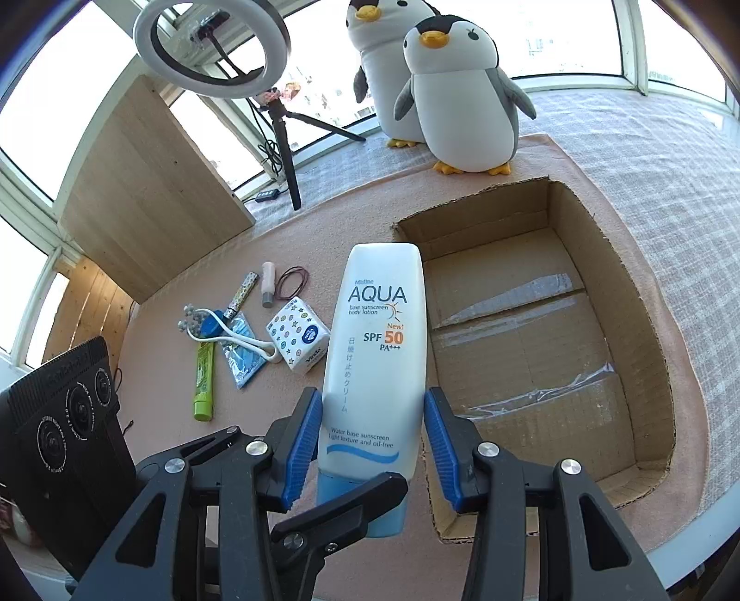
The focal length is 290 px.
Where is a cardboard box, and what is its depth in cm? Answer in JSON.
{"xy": [545, 347], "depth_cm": 20.5}
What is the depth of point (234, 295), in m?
0.408
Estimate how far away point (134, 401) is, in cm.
47.9
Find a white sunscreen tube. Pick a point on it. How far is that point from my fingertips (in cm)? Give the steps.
Where the fingertips would meet: pixel (373, 399), depth ≈ 12.9 cm
White sunscreen tube: pixel (376, 362), depth ≈ 11.8 cm
Forward = object depth − fingertip depth = 11.8 − 12.9 = -1.1 cm
Right of the fingertips ≈ 0.1 cm
Down from the fingertips ≈ -1.9 cm
Distance = √(forward² + right² + down²) = √((-1.1)² + 0.1² + (-1.9)²) = 2.2 cm
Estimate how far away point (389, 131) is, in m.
0.399
